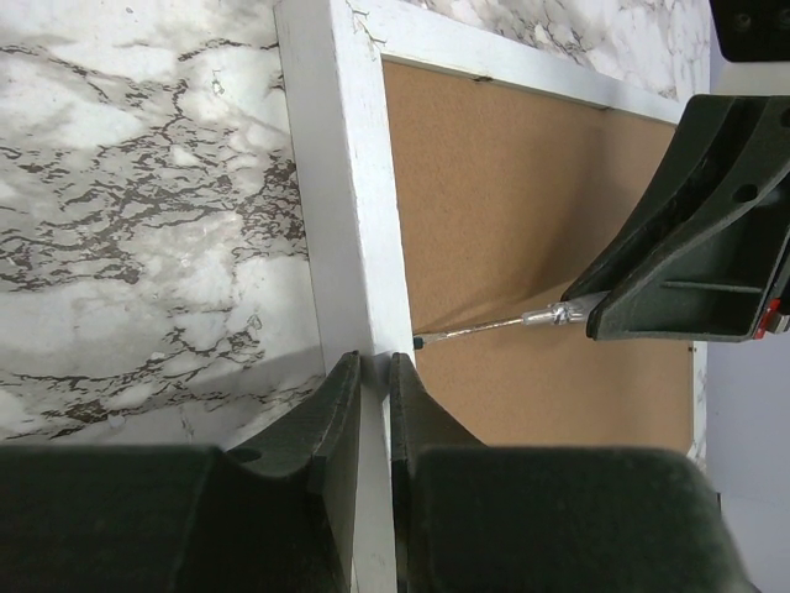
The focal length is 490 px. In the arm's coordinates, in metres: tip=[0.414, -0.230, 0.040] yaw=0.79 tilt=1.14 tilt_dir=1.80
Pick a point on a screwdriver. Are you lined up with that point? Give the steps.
Screwdriver: at (569, 311)
Spot straight below the gripper: (377, 363)
Gap right in the picture ≈ 0.089 m
Gap up in the picture ≈ 0.015 m
Picture right, in the arm's axes = (cos(yaw), sin(yaw)) = (cos(0.79), sin(0.79)) = (0.704, 0.710)
Picture up, in the arm's axes = (-sin(yaw), cos(yaw)) = (-0.710, 0.704)
Move = gap right × picture right + gap up × picture up = 0.089 × (0.704, 0.710) + 0.015 × (-0.710, 0.704) = (0.052, 0.074) m
Target = tip + move = (0.414, -0.230) + (0.052, 0.074) = (0.466, -0.156) m
Length of the move = √(0.052² + 0.074²) = 0.090 m
Lined up (within 0.02 m)? 0.090 ≥ 0.02, so no
